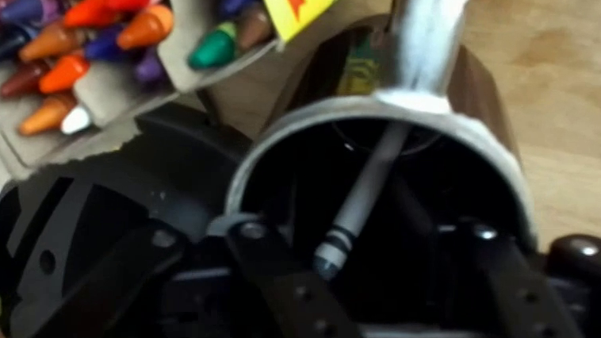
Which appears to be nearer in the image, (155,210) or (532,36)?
(532,36)

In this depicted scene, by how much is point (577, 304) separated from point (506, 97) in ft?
0.334

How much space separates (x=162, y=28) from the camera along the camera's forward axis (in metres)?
0.128

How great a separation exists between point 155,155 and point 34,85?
0.097m

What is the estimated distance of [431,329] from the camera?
0.341ft

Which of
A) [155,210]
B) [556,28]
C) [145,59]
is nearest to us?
[145,59]

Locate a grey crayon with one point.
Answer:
(367, 192)

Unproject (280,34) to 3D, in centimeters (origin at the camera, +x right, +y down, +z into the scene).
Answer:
(-0.5, -3.1, 13.4)

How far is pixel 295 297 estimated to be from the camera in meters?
0.098

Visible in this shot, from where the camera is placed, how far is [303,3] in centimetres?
14.7

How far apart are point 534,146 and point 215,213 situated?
11.7 cm

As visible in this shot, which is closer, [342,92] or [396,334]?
[396,334]

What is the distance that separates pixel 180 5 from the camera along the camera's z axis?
0.434ft

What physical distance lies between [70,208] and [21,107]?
95 mm

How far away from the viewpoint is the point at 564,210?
0.731ft

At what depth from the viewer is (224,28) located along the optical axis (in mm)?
136

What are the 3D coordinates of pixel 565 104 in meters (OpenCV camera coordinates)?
(0.087, -0.022, 0.205)

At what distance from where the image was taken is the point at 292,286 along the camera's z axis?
101 millimetres
